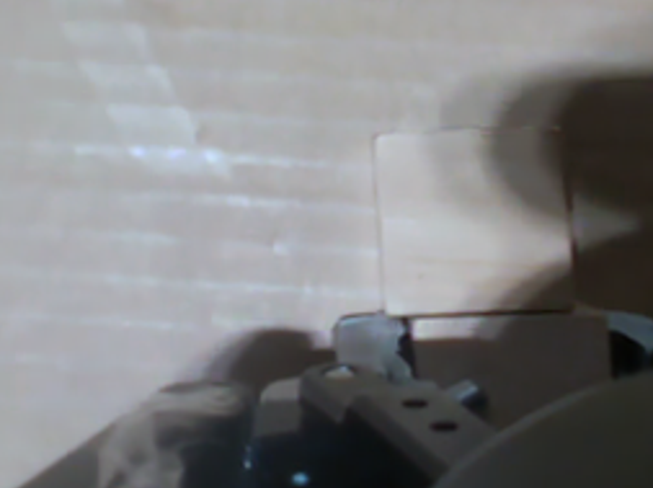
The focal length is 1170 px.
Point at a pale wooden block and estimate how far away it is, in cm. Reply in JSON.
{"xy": [476, 225], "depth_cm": 20.9}
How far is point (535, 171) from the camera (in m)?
0.210
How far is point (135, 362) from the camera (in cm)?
21.9
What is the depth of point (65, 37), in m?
0.227
